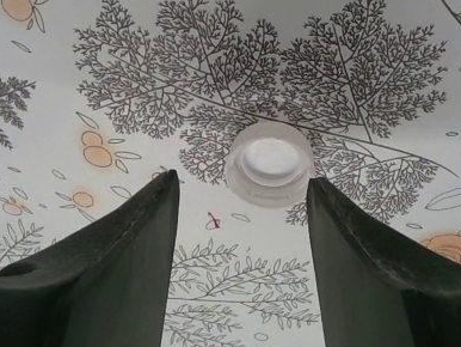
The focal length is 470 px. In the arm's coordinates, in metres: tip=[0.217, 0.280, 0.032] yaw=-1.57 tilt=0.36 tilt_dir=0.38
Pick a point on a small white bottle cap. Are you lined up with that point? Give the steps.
Small white bottle cap: pixel (270, 160)
Spot straight below the gripper: (249, 154)
Error right in the image ≈ 0.008 m
Error up in the image ≈ -0.002 m
Image right, in the arm's axes = (cos(yaw), sin(yaw)) = (cos(-1.57), sin(-1.57)) = (0.001, -1.000)
Image up, in the arm's axes = (-sin(yaw), cos(yaw)) = (1.000, 0.001)
Move = error right * image right + error up * image up = 0.008 * (0.001, -1.000) + (-0.002) * (1.000, 0.001) = (-0.002, -0.008) m
Goal = tip + move = (0.217, 0.280) + (-0.002, -0.008) = (0.215, 0.272) m
Distance to move = sqrt((-0.002)^2 + (-0.008)^2) = 0.008 m
Lined up (within 0.02 m)? 0.008 < 0.02, so yes
